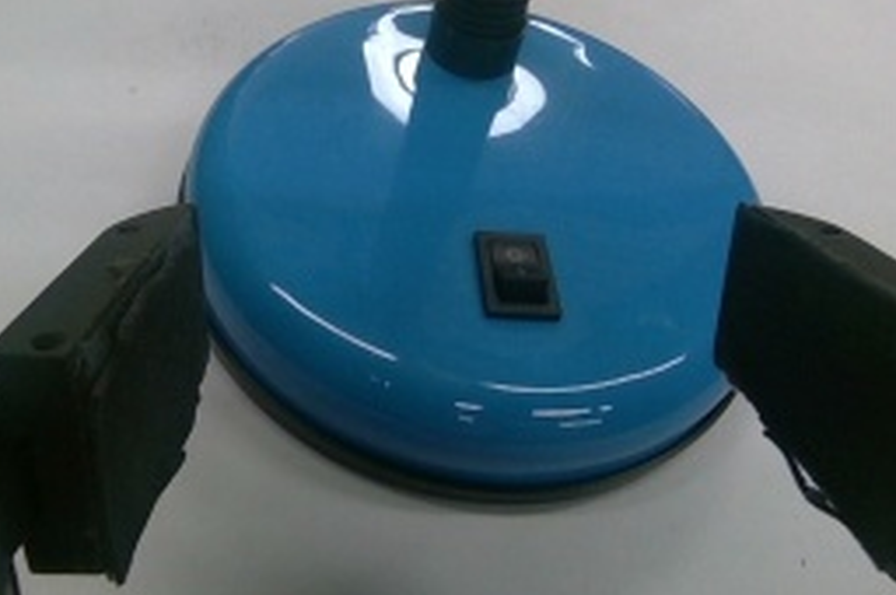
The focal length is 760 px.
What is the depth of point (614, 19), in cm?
26.4
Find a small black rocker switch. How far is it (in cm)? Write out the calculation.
Pixel: (516, 274)
Opposite edges: (481, 274), (551, 274)
Size in pixels = 551 - 481 = 70 px
Actual size ≈ 1.4 cm
Distance = focal length × actual size / size in pixels = 760 × 1.4 / 70 = 15.2 cm
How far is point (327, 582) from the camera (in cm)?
13.5
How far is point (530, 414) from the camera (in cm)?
14.0
